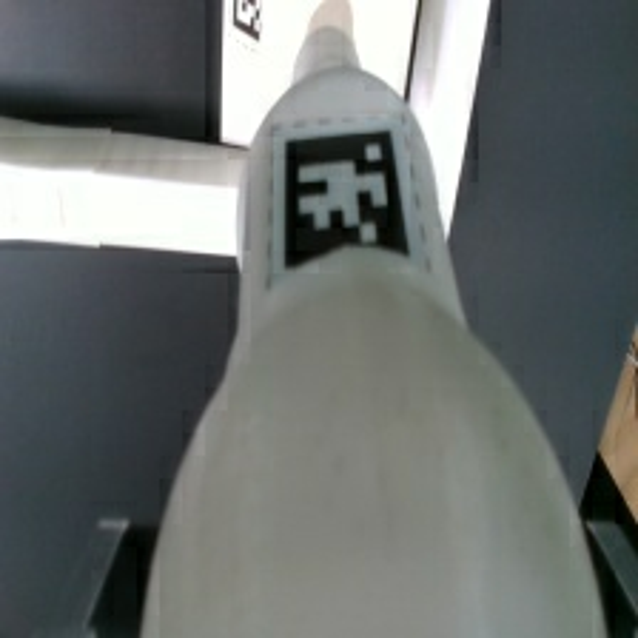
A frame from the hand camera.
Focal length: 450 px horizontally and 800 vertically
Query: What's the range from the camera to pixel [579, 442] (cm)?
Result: It's about 34.2 centimeters away.
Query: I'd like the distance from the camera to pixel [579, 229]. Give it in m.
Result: 0.283 meters or so.
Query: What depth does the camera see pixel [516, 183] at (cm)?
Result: 26.7 centimeters from the camera.
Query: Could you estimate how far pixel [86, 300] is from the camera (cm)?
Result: Its depth is about 25.4 centimeters.
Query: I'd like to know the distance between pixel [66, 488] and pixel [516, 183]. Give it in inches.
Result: I get 11.8 inches.
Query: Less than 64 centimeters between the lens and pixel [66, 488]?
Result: Yes.
